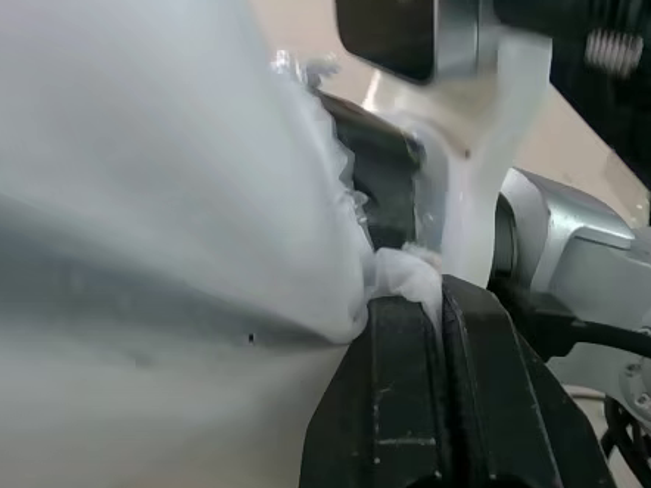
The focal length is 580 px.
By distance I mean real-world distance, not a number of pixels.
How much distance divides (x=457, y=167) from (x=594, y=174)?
499mm

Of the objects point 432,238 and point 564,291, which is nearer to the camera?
point 432,238

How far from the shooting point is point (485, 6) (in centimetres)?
9.6

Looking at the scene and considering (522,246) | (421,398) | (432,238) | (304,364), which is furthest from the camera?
(522,246)

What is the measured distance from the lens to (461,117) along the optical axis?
0.127 meters

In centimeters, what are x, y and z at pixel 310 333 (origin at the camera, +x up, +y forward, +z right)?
(-1.3, 8.6, -0.2)

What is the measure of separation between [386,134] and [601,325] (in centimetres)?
9.6

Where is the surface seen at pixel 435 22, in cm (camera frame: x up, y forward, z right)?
(3.6, 9.4, 1.8)

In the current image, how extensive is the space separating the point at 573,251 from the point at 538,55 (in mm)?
82

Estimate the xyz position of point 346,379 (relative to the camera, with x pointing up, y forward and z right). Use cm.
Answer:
(-1.6, 7.0, 0.3)

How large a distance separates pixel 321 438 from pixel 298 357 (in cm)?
2.5

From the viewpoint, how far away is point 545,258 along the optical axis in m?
0.170

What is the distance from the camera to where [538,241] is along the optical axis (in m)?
0.170

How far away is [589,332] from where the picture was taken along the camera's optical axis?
16.8cm

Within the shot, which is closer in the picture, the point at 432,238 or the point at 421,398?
the point at 421,398

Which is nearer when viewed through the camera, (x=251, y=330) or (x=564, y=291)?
(x=251, y=330)

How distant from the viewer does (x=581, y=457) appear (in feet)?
0.188

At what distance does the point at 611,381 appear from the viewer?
185mm

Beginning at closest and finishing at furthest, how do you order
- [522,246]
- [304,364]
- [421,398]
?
[421,398], [304,364], [522,246]

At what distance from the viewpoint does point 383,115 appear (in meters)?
0.136

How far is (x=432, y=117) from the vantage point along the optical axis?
13.0cm
